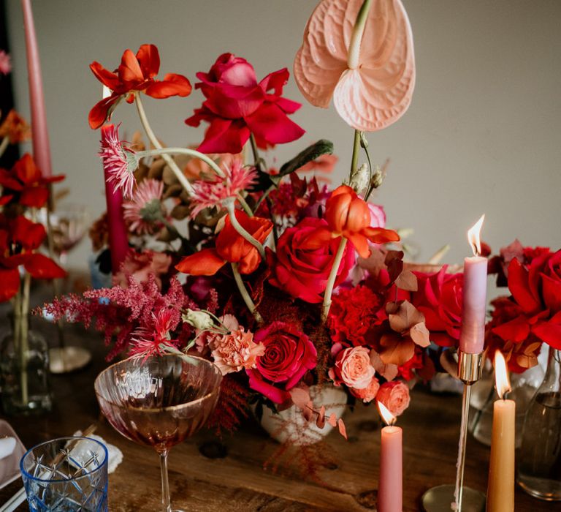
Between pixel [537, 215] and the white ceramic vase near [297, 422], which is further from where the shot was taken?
pixel [537, 215]
